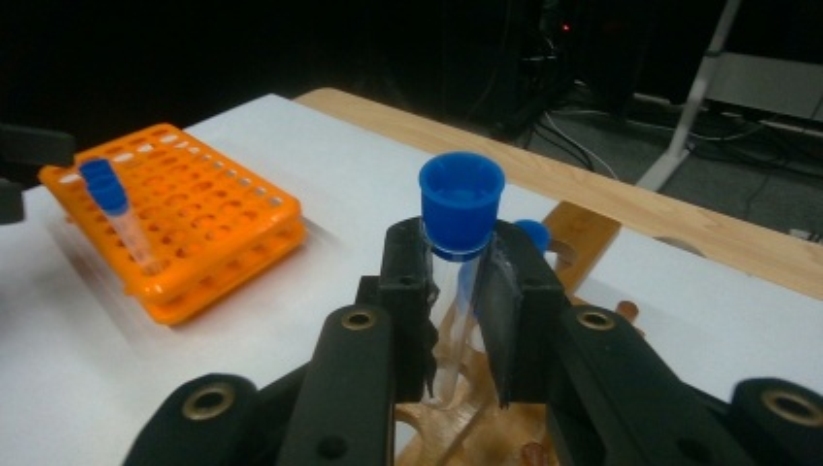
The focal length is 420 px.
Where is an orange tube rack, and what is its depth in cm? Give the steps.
Pixel: (183, 220)
Edge pixels: (105, 257), (231, 161)
Size in the image = sqrt((231 - 105)^2 + (257 - 161)^2) = 158 px
Real size ≈ 12.6 cm
Depth = focal length * real size / size in the image = 420 * 12.6 / 158 = 33.5 cm
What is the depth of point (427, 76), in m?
1.570
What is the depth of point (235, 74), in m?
1.191
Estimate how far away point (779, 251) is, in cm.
34.9
